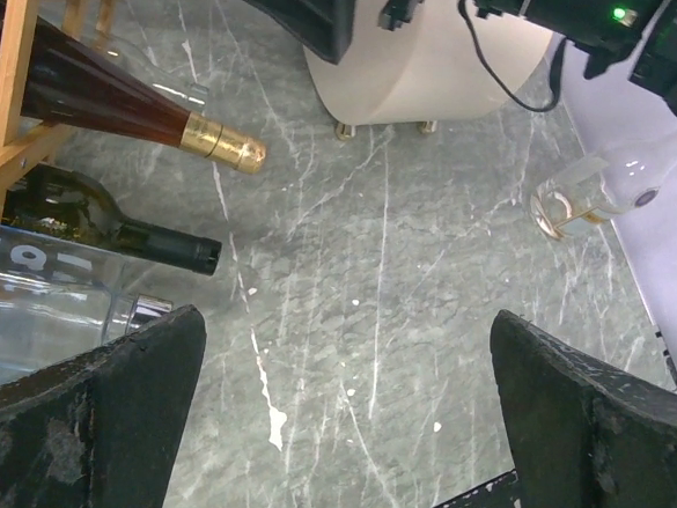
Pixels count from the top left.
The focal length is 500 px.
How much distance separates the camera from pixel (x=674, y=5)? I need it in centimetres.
20 centimetres
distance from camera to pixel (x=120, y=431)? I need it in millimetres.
99 millimetres
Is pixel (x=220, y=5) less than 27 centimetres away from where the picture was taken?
no
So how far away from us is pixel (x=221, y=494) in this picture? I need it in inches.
17 inches
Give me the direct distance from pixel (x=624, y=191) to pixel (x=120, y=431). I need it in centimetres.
64 centimetres
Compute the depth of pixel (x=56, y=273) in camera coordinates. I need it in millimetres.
282 millimetres
